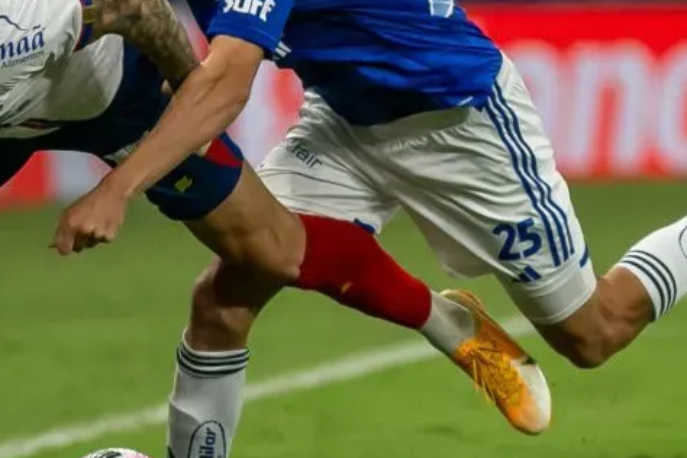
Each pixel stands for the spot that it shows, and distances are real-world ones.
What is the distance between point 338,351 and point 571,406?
3.46 m

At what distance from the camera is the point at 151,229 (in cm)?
3383

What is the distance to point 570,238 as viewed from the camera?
49.0ft

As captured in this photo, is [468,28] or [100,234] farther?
[468,28]

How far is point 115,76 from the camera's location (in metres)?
13.8

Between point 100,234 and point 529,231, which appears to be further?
point 529,231

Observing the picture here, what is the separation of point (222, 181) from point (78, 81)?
0.49 m

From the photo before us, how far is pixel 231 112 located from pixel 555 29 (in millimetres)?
25149

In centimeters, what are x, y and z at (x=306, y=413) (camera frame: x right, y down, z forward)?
(-15, 73, 1974)

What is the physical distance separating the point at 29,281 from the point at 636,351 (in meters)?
6.38

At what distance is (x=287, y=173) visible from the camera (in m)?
15.1

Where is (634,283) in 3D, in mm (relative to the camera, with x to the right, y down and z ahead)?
(884, 165, 15250)

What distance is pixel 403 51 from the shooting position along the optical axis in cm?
1447

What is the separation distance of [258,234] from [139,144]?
829 millimetres

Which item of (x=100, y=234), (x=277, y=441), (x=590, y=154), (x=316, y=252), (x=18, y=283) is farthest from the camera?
(x=590, y=154)

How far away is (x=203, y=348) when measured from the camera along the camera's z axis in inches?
566

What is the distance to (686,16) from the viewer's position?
125 feet

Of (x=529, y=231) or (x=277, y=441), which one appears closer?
(x=529, y=231)

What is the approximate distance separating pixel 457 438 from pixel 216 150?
5.04 meters

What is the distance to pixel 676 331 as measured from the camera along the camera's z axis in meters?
24.2

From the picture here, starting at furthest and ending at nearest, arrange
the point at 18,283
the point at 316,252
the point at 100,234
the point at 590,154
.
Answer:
the point at 590,154, the point at 18,283, the point at 316,252, the point at 100,234

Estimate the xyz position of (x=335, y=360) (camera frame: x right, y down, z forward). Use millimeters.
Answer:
(-36, 593, 22659)

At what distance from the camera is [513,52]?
37.6 meters
